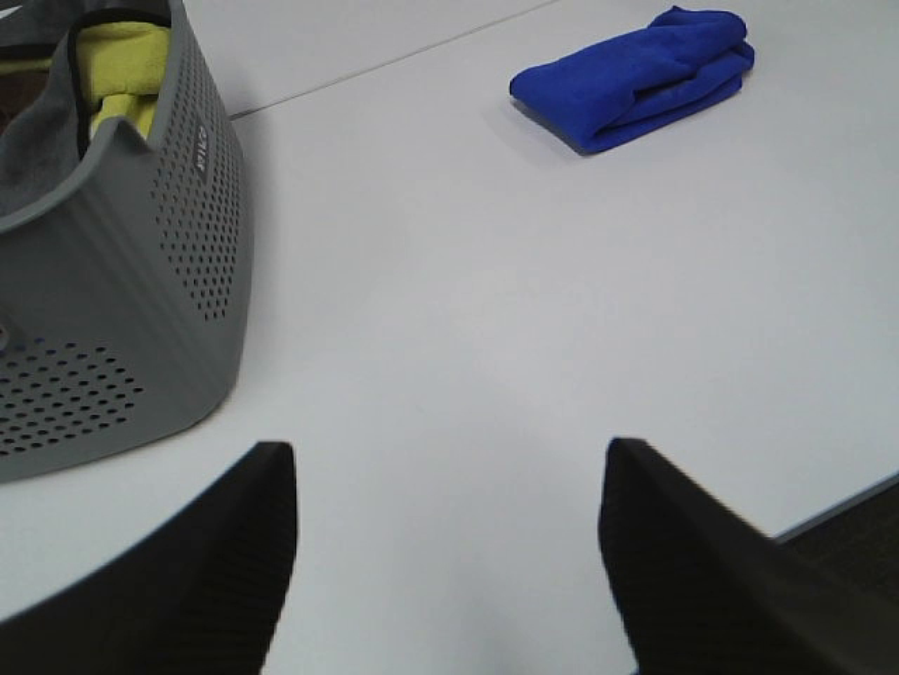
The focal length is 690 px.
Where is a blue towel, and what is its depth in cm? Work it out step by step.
Pixel: (622, 87)
Endpoints: (542, 120), (745, 34)
Size in the image = sqrt((745 - 542)^2 + (120 - 34)^2) = 220 px
Actual size ≈ 17.9 cm
Distance from the camera = focal length * actual size / size in the image = 690 * 17.9 / 220 = 56.1 cm
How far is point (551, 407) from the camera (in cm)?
42.1
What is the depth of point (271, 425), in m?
0.444
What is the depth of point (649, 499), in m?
0.097
